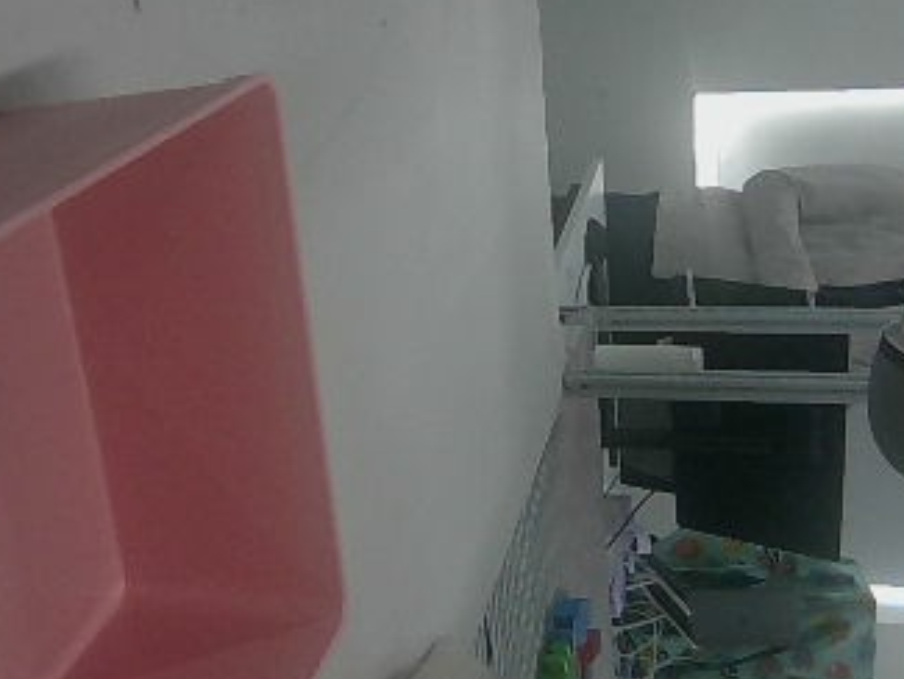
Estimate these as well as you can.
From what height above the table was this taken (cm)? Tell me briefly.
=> It's 28.6cm up.
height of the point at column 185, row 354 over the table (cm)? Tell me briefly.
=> It's 5.0cm up.
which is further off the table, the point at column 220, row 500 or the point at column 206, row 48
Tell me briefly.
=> It's the point at column 220, row 500.
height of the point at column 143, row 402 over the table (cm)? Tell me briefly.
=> It's 2.7cm up.
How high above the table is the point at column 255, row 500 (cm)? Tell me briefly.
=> Its height is 7.1cm.
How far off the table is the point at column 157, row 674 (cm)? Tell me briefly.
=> It's 4.0cm up.
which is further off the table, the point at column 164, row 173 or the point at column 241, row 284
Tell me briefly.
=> The point at column 241, row 284 is higher.
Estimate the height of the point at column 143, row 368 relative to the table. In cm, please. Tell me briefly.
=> Its height is 3.1cm.
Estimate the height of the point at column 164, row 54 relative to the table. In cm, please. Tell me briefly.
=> It's 0.0cm up.
